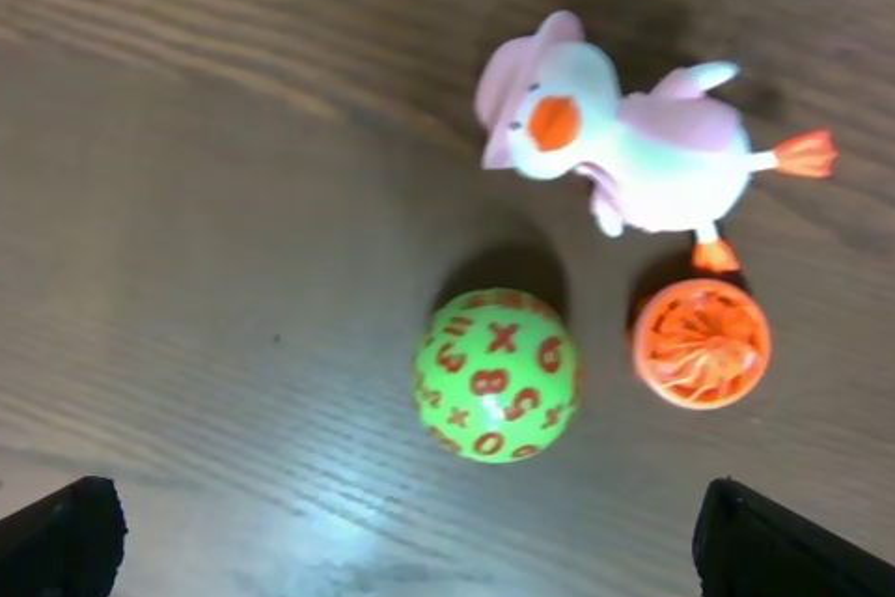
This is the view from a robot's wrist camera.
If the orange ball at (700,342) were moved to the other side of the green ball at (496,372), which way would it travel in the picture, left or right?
left

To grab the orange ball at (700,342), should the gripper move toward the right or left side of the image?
right

